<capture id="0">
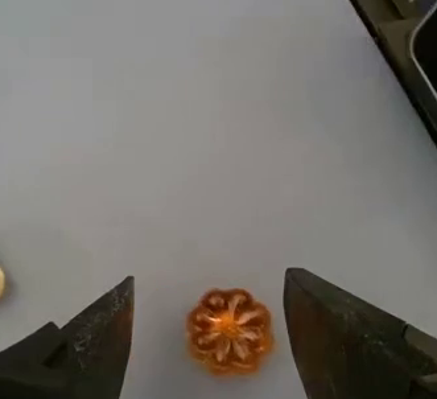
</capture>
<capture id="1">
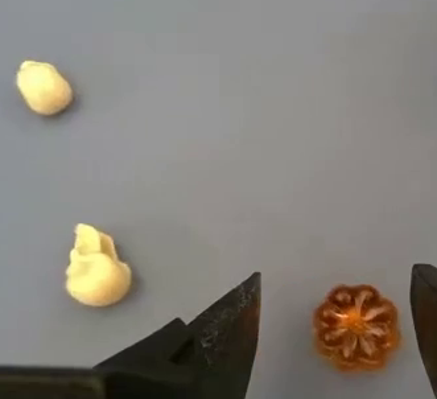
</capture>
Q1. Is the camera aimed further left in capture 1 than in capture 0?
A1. yes

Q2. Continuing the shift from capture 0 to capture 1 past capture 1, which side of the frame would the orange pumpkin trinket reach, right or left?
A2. right

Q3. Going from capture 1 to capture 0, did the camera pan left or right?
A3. right

